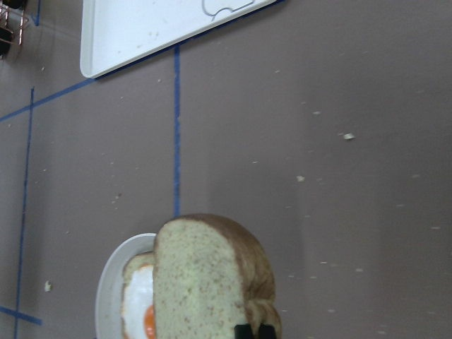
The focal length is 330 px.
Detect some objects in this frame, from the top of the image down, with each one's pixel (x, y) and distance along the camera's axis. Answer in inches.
- metal wire rack: [13, 20], 30.5 in
- white tray: [116, 34], 20.3 in
- white plate: [108, 301], 16.2 in
- fried egg: [138, 315], 13.9 in

